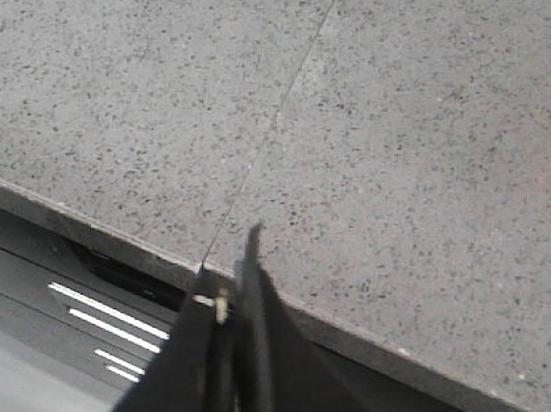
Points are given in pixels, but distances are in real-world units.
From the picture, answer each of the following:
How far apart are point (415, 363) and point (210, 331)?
221mm

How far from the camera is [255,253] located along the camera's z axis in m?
0.121

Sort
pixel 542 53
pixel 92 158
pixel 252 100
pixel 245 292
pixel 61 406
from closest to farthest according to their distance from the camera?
1. pixel 245 292
2. pixel 92 158
3. pixel 252 100
4. pixel 542 53
5. pixel 61 406

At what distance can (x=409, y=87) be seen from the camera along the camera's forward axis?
0.359 m

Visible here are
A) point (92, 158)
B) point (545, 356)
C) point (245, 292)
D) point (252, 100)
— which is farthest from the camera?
point (252, 100)

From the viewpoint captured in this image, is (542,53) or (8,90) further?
(542,53)

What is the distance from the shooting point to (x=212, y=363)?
0.289 feet

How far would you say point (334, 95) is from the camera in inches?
13.87

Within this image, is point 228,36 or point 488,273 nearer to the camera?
point 488,273

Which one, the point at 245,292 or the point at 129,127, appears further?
the point at 129,127

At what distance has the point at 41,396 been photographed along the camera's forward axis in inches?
42.98

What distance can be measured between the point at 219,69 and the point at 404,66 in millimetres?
103

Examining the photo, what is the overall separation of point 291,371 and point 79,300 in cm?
49.9

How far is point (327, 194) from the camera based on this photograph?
326mm

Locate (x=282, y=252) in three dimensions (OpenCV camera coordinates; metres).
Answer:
(0.003, 0.022, 0.310)

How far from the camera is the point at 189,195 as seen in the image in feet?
1.046

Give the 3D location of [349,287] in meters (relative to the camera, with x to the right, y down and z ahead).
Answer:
(0.034, 0.037, 0.306)

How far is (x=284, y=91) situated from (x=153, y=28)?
8.6cm

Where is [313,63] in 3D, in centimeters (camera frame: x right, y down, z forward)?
(2.1, -8.0, 36.1)

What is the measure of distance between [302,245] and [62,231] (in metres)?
0.127

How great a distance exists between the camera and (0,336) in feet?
3.679

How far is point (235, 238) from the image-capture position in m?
0.311

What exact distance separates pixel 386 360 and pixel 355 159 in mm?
97
